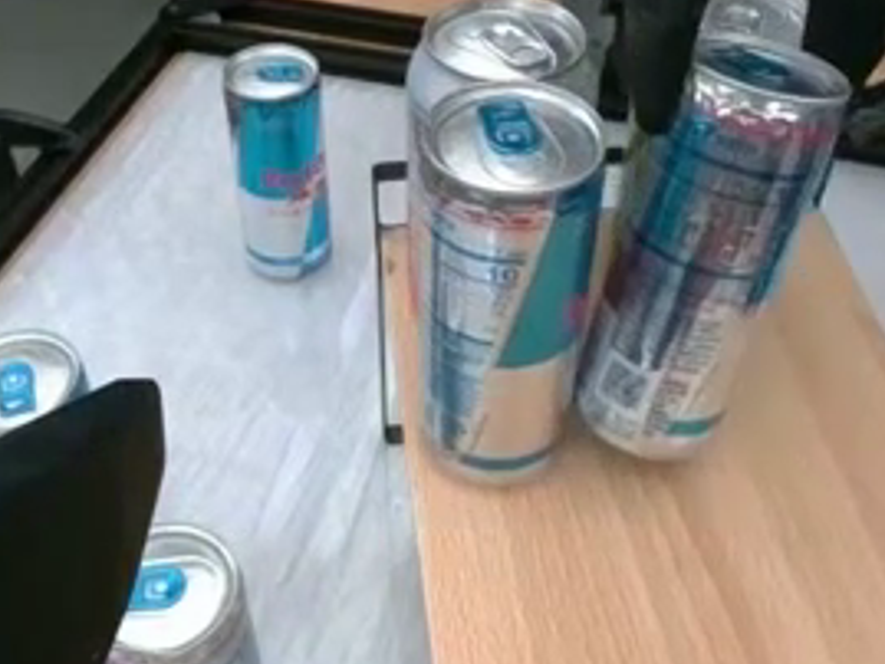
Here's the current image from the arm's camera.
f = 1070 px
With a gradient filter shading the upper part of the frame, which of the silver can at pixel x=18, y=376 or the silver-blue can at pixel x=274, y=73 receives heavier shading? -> the silver-blue can
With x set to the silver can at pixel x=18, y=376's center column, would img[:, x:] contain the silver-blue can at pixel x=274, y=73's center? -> yes
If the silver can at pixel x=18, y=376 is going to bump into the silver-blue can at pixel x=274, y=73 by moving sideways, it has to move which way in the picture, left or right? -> right
